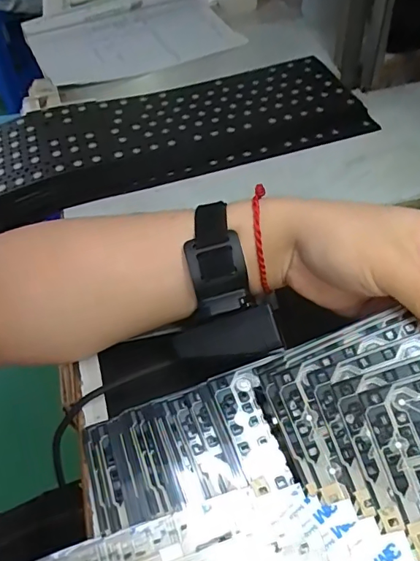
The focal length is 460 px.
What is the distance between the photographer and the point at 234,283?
30.2cm

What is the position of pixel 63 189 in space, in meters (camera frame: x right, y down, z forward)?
(-0.146, -0.091, 0.456)

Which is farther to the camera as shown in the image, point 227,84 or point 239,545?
point 227,84

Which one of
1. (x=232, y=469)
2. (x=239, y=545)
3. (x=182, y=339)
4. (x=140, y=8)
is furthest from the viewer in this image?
(x=140, y=8)

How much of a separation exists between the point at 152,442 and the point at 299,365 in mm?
99

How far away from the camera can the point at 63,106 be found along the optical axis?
1.741 ft

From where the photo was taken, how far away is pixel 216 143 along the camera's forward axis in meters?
0.499

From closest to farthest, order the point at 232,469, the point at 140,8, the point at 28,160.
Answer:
the point at 232,469 < the point at 28,160 < the point at 140,8

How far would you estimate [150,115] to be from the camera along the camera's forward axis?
524mm

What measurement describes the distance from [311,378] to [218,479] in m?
0.076

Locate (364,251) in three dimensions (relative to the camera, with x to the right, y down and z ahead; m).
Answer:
(0.088, -0.016, 0.265)

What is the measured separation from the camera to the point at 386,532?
0.226m

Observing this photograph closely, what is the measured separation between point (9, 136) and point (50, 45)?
30.5 cm

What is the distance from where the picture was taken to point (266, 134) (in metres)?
0.505

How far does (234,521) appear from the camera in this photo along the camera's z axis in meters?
0.237

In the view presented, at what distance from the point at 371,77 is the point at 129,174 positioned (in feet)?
1.068

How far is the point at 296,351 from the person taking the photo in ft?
0.911

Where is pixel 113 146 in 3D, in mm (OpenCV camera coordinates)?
(-102, -142, 485)

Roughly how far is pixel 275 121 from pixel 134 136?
15.7 centimetres

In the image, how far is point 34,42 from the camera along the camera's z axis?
2.261 feet

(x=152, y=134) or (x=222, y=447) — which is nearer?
(x=222, y=447)

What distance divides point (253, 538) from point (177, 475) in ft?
0.176

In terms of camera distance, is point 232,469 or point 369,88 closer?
point 232,469
